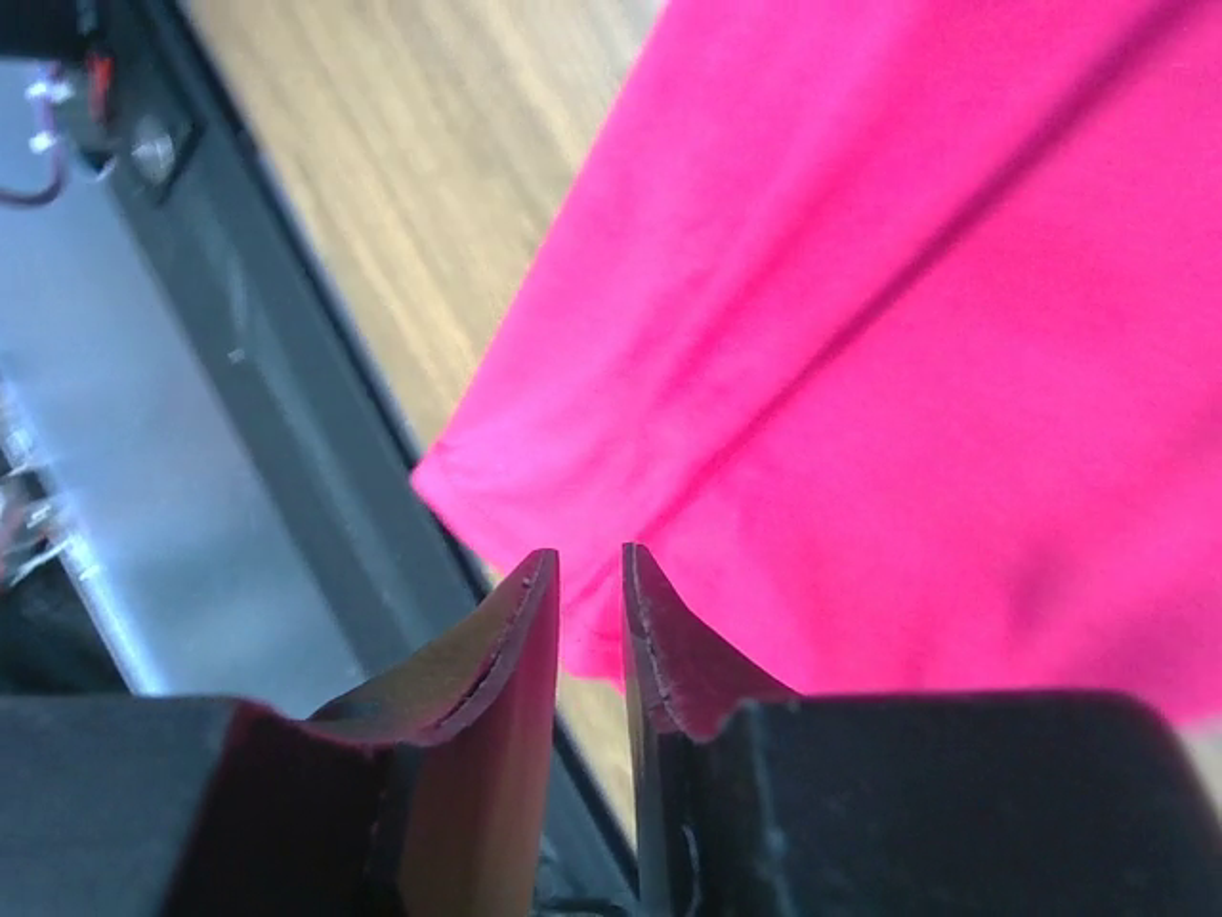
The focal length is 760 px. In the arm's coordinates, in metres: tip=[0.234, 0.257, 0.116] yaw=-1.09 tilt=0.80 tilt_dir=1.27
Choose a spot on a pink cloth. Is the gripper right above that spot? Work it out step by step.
Pink cloth: at (860, 339)
Where the gripper would land: (794, 436)
Error right in the image ≈ 0.016 m
Error up in the image ≈ 0.030 m
Image right, in the arm's axes = (cos(yaw), sin(yaw)) = (cos(-1.09), sin(-1.09)) = (0.462, -0.887)
Image up, in the arm's axes = (-sin(yaw), cos(yaw)) = (0.887, 0.462)
Move = error right · image right + error up · image up = 0.016 · (0.462, -0.887) + 0.030 · (0.887, 0.462) = (0.034, 0.000) m
Goal = tip + move = (0.234, 0.257) + (0.034, 0.000) = (0.268, 0.257) m
Distance to move = √(0.034² + 0.000²) = 0.034 m
Lined up (within 0.02 m)? 0.034 ≥ 0.02, so no
